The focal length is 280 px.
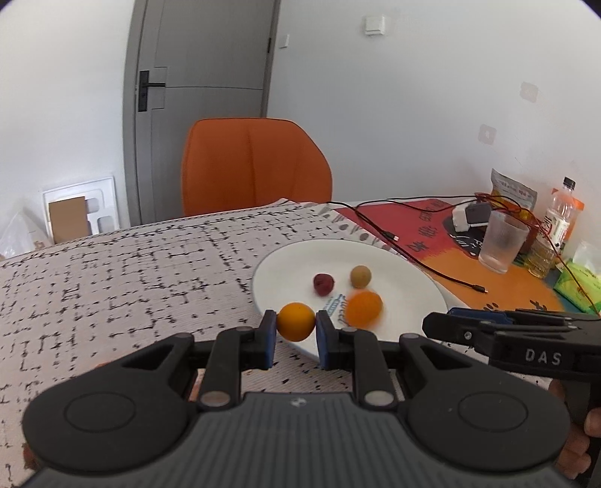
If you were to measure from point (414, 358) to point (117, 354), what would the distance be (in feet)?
0.770

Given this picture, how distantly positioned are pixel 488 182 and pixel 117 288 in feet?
2.895

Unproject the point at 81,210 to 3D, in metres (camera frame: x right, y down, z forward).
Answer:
(-1.173, -0.226, 1.173)

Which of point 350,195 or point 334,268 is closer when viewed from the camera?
point 334,268

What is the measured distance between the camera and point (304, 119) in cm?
131.3

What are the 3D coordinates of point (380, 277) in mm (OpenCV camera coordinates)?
(100, 32, 334)

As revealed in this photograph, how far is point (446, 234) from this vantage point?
0.543 m

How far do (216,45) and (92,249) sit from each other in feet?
4.809

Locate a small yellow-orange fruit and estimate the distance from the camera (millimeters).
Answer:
(296, 322), 134 millimeters

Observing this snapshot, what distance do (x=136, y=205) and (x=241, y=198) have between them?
1.019 metres

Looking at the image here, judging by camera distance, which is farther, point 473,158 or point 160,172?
point 160,172

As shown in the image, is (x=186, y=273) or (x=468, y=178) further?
(x=468, y=178)

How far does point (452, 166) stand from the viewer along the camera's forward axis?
2.471 feet

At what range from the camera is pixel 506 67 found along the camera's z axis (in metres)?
0.488

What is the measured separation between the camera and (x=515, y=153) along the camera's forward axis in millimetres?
559

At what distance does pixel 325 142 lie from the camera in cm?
122.7

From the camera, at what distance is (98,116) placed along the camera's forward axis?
1057 mm

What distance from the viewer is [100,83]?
3.197 ft
